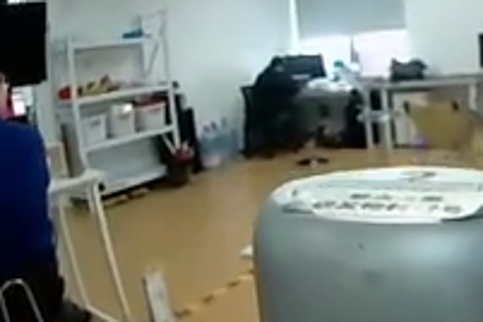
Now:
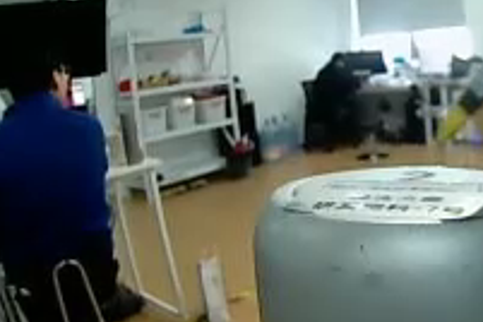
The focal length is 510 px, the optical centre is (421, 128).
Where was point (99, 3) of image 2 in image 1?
[40, 8]
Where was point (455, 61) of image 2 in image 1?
[394, 64]
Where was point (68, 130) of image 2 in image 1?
[10, 142]
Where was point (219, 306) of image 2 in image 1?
[167, 320]
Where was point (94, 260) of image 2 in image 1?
[40, 279]
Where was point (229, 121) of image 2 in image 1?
[169, 128]
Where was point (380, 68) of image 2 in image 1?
[320, 72]
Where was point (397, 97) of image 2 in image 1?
[337, 101]
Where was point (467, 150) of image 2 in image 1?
[409, 153]
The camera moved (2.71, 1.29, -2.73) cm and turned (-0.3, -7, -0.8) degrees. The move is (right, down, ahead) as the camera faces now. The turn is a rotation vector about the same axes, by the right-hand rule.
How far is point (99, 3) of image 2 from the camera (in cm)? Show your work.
Same point in image 1: (40, 8)
Lens distortion: too large to triangulate
Depth by eye: about 188.3 cm
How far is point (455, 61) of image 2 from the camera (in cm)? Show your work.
Same point in image 1: (394, 64)
Lens distortion: small
Corrected for the turn = (394, 64) rotated by (0.3, 7, 0.8) degrees = (457, 61)
Disparity in x = 457 - 455 = 2 px, too small to triangulate
Depth by eye: about 540.7 cm
